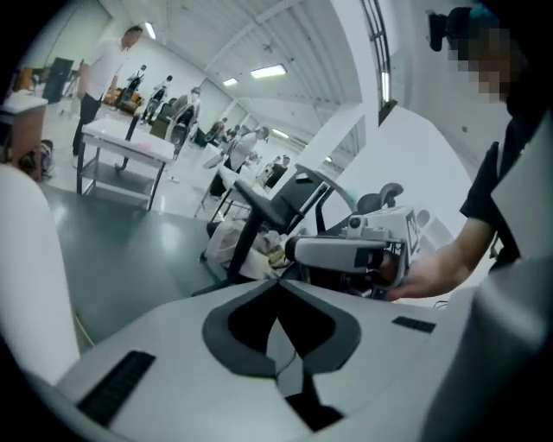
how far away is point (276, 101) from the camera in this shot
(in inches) ~120.2 in
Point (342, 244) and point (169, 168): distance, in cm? ~301.8 cm
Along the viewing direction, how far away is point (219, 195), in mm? ~2412 mm
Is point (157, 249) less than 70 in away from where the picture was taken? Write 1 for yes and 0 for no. 1
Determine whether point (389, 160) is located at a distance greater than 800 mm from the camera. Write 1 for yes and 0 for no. 1
